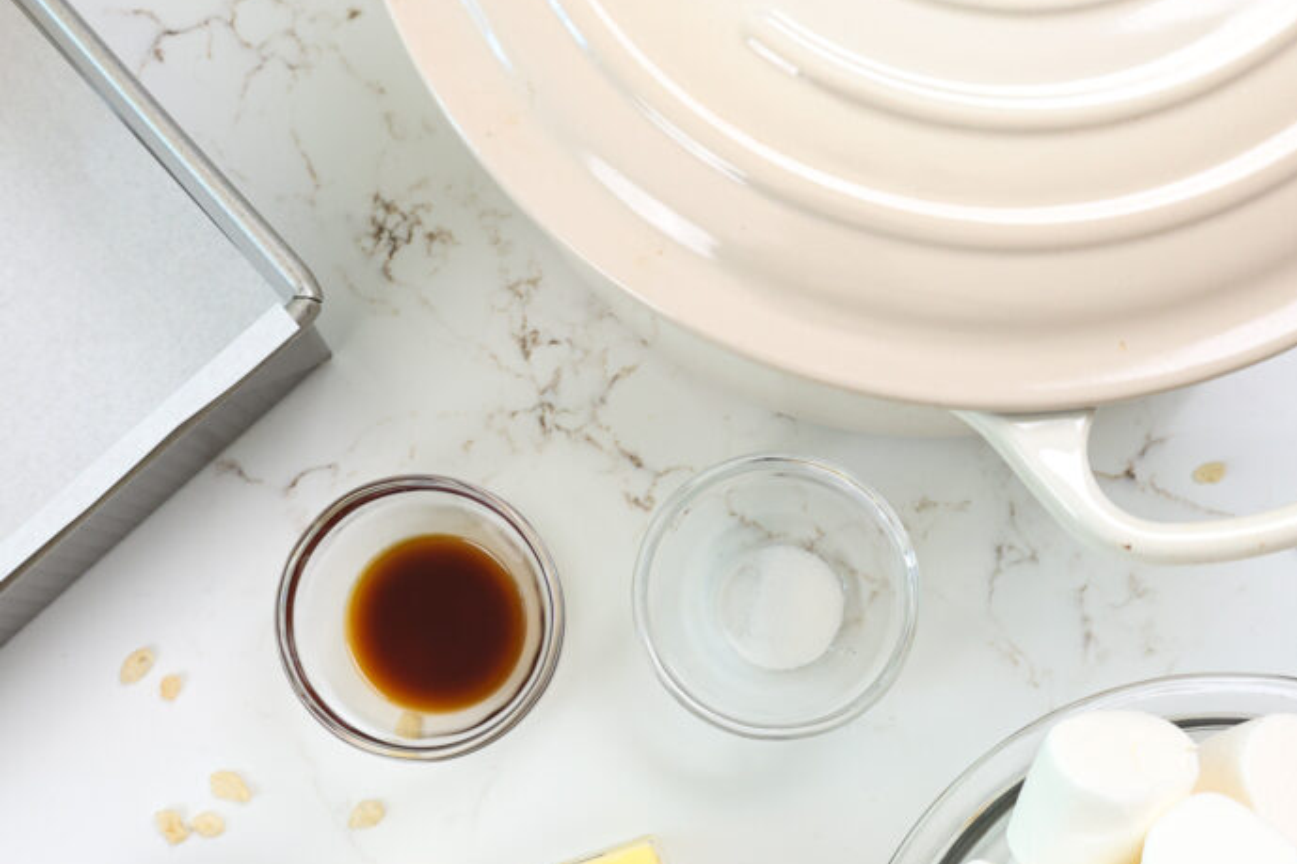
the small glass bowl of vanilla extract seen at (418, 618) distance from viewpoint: 0.575 meters
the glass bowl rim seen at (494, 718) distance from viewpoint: 0.548 meters
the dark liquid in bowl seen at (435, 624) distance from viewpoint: 0.574 meters
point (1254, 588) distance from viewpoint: 0.569 meters
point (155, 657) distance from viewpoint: 0.568 meters
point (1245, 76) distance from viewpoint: 0.419 meters
